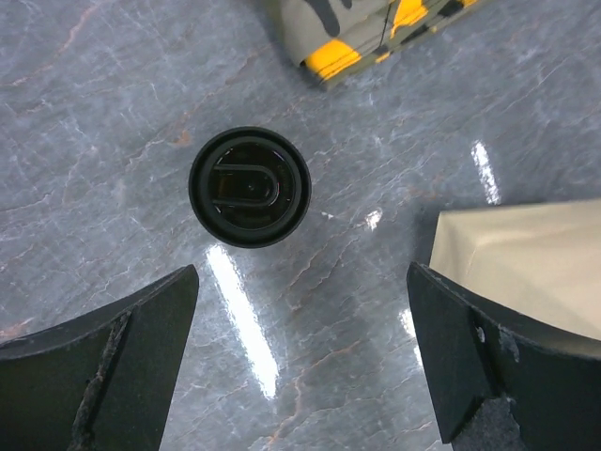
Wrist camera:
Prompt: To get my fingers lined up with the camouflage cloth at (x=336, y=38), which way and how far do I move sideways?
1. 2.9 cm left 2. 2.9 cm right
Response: 2.

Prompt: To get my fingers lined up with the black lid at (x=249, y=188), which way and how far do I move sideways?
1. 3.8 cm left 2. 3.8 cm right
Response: 1.

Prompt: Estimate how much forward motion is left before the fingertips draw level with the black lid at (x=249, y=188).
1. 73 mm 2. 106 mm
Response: 2.

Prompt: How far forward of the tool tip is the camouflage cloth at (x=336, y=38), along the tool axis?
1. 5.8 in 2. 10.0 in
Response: 2.

